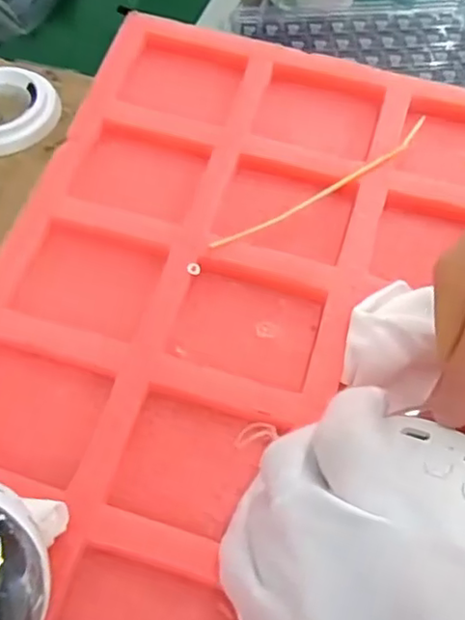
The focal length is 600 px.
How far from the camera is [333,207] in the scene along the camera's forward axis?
1.045 ft

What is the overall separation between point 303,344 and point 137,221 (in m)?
0.10

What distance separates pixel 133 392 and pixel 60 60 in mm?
338

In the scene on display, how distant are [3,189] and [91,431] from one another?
17.0 cm

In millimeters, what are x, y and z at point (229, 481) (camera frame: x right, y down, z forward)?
(-2, 71, 246)

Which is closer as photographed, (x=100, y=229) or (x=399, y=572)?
(x=399, y=572)

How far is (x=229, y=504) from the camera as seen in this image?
0.24 meters

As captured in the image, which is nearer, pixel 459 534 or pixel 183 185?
pixel 459 534

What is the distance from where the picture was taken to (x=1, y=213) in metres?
0.34

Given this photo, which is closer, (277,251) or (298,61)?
(277,251)

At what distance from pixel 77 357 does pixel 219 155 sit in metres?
0.13

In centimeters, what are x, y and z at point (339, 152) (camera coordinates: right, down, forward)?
(5.6, -8.4, 33.2)

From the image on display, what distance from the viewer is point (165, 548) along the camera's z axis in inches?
8.69

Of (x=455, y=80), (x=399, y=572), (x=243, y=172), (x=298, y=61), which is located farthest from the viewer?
(x=455, y=80)

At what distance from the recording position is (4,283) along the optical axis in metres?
0.28

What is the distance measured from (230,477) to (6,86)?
283mm

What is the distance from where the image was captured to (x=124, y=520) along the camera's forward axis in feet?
0.74

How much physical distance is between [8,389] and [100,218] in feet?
0.32

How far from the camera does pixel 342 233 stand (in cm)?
30.7

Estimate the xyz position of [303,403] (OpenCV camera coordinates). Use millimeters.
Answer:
(29, 40, 254)

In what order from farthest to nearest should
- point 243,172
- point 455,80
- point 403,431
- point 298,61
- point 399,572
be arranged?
point 455,80
point 298,61
point 243,172
point 403,431
point 399,572

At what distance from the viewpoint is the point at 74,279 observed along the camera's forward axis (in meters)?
0.28

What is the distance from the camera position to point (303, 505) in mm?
176
